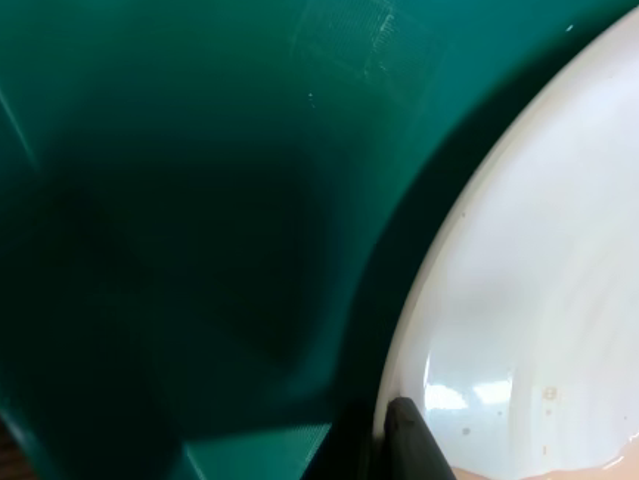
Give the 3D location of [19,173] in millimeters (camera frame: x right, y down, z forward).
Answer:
(-47, -10, 81)

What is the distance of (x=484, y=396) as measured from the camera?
0.325 feet

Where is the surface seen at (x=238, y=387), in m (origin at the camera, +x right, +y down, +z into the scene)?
(-0.016, 0.029, 0.096)

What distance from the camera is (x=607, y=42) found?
85mm

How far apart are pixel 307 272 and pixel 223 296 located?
16 millimetres

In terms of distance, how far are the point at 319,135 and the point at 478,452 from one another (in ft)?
0.250

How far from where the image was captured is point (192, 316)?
91 mm

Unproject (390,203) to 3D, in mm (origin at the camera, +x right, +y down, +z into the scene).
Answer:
(13, -7, 89)

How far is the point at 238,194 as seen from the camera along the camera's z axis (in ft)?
0.287

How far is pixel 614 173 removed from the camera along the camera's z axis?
0.090m

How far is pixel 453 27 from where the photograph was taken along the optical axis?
0.083 m

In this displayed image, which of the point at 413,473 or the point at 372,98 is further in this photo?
the point at 372,98

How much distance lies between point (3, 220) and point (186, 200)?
0.087ft

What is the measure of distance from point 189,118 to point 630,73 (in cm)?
8.1

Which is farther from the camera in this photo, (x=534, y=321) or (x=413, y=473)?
(x=534, y=321)

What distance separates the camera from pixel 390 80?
85 millimetres

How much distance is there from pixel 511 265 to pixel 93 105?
3.15 inches

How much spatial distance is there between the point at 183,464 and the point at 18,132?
0.066 metres

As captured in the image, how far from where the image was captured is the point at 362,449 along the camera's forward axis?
7.1 cm

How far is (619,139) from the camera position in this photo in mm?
88
